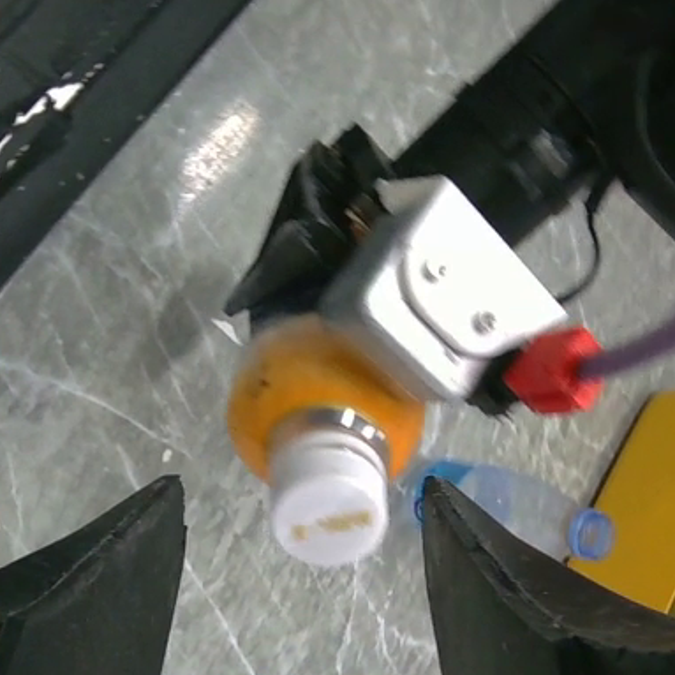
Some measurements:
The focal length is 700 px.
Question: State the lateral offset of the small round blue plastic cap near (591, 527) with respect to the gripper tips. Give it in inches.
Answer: Right by 6.6 in.

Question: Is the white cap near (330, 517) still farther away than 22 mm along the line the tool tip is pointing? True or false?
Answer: False.

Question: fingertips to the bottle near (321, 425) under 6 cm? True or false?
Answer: True.

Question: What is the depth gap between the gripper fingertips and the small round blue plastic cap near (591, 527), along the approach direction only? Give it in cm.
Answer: Approximately 13.7 cm.

